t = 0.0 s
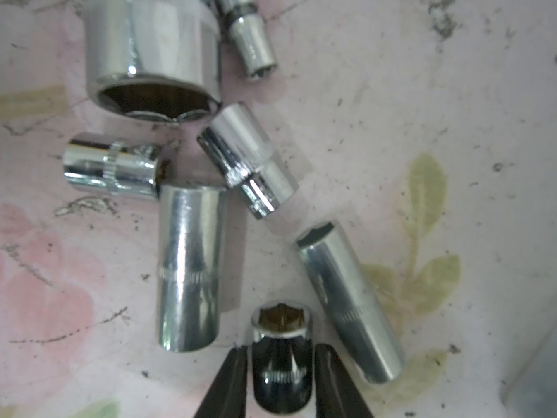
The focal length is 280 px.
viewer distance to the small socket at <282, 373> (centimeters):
8.4
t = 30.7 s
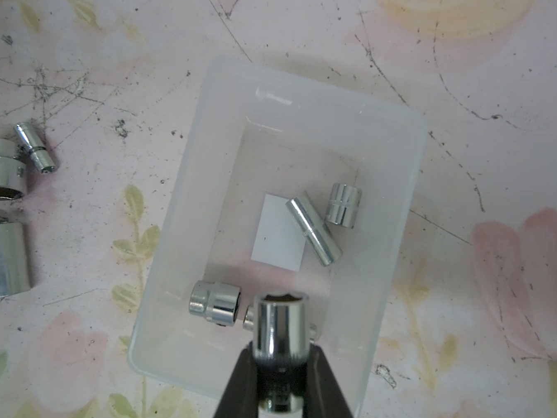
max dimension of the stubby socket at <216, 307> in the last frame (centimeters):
3.1
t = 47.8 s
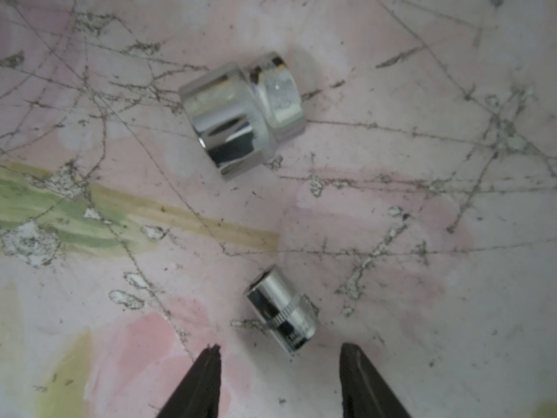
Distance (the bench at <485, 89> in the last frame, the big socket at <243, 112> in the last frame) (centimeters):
8.9
